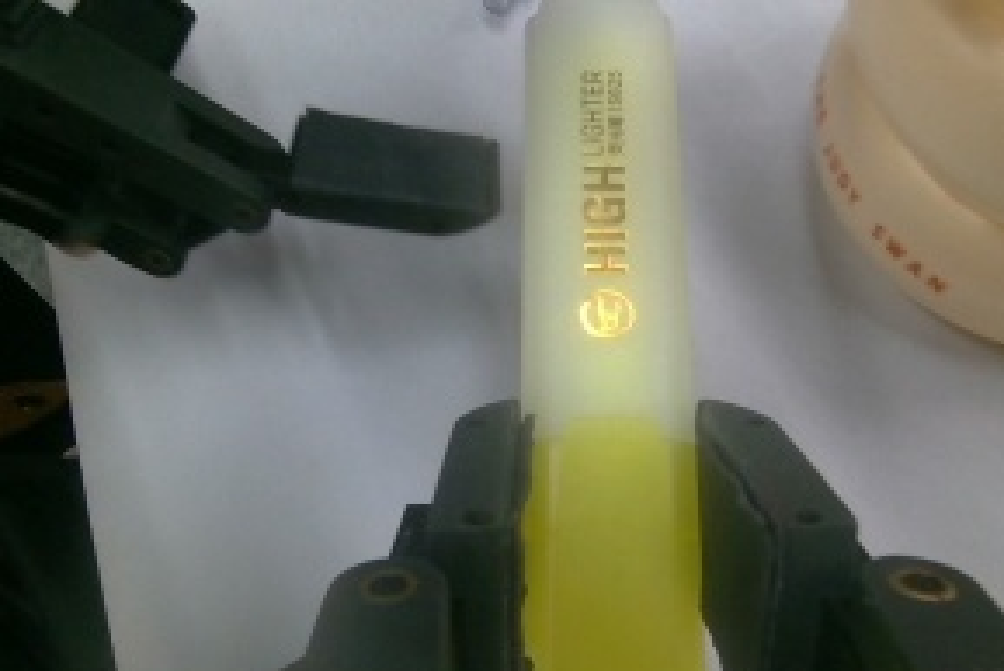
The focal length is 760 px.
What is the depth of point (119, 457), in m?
0.175
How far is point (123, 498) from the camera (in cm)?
17.1
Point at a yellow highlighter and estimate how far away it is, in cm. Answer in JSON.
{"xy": [609, 617], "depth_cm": 7.8}
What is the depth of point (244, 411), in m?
0.174
